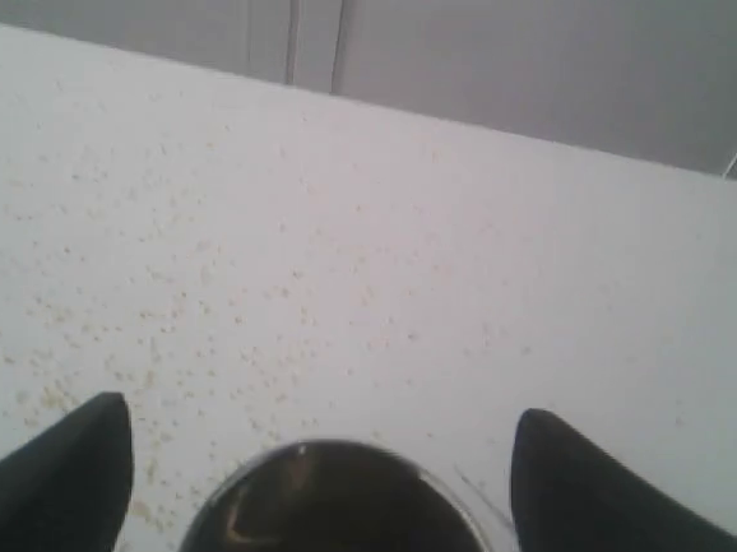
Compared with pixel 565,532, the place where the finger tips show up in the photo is higher.
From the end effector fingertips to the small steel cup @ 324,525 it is 4.6 cm.
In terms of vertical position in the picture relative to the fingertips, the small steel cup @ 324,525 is further down.
